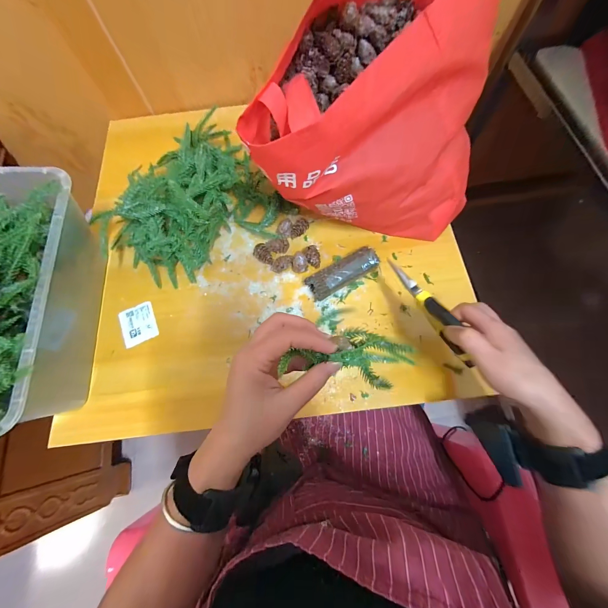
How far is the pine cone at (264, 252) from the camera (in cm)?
42.1
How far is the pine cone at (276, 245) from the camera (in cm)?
42.6
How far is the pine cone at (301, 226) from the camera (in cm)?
43.4
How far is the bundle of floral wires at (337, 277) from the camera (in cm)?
40.4
